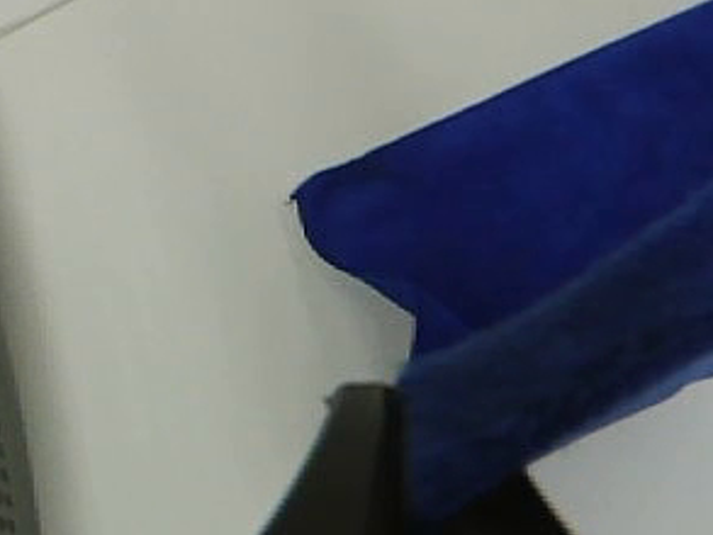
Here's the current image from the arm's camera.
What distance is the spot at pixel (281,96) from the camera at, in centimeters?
Close to 58.5 cm.
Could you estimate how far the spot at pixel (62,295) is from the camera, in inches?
That's 22.4 in.
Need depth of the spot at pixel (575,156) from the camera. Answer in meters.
About 0.551 m.
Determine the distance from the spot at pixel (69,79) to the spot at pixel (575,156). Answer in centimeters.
My estimate is 25.5 cm.
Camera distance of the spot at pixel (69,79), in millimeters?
Close to 602 mm.
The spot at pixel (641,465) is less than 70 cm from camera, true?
Yep.
